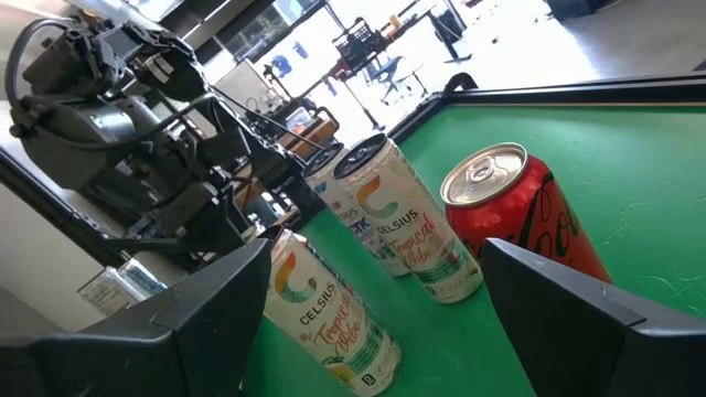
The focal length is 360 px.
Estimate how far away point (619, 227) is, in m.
0.279
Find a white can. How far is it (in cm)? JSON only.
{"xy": [314, 309], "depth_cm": 24.9}
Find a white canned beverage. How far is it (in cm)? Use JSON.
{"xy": [376, 176], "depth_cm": 27.0}
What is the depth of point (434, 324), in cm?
32.8
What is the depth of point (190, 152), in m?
0.376
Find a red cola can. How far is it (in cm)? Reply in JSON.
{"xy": [503, 197], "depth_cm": 19.2}
